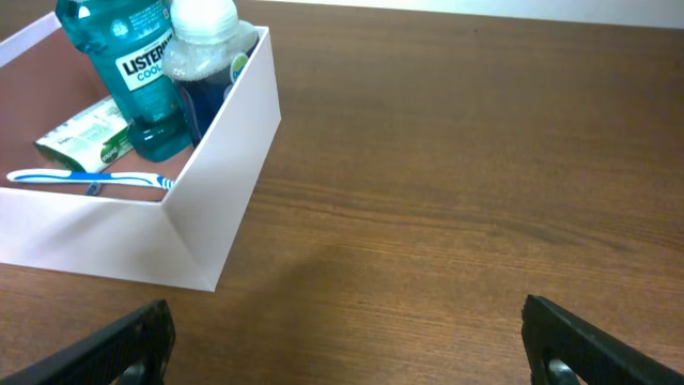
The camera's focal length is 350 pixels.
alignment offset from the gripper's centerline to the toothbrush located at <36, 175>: 24.9 cm to the left, then 3.4 cm down
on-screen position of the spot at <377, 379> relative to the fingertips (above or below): below
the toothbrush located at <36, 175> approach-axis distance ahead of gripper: 18.8 cm
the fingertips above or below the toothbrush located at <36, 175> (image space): below
